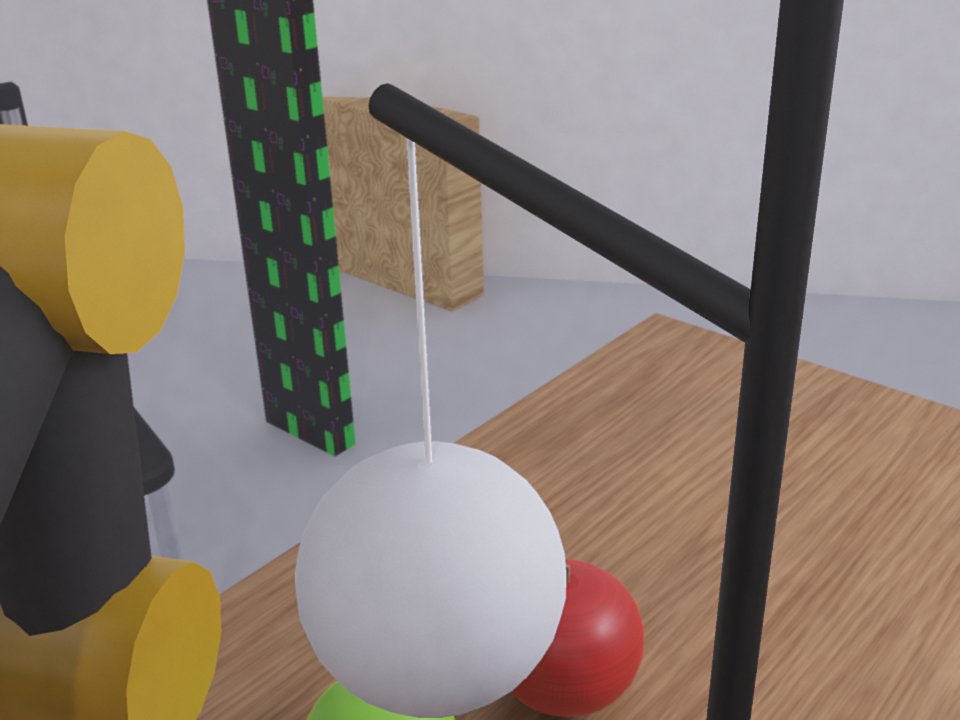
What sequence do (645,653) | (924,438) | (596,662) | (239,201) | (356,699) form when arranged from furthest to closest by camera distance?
(239,201) → (924,438) → (645,653) → (596,662) → (356,699)

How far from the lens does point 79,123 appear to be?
2.94 m

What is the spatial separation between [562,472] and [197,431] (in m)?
1.62

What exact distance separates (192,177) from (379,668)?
2.86 metres

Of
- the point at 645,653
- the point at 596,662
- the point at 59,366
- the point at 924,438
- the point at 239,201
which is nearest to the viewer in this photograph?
the point at 59,366

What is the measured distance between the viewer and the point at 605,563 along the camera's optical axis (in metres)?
0.70

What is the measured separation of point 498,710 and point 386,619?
38.0cm

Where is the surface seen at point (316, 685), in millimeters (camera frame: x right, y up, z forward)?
(-92, -182, 614)

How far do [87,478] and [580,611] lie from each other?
0.916 feet

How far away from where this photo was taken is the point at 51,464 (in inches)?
13.93

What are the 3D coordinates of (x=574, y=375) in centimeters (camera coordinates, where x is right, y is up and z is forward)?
(7.9, -1.3, 91.4)

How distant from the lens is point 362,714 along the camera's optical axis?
1.656ft

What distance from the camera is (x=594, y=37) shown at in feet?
8.45

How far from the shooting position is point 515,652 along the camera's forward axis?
0.816ft

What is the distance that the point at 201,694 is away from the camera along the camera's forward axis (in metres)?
0.42

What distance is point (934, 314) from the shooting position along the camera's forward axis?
8.720 ft

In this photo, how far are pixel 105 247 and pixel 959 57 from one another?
2.51 m

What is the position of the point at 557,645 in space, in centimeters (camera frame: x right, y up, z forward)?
(3.9, -14.3, 54.9)

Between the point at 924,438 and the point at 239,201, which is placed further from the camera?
the point at 239,201

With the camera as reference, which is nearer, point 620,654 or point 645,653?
point 620,654

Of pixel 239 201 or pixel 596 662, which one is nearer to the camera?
pixel 596 662

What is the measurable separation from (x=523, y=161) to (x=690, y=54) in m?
2.50

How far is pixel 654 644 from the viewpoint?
2.086 ft
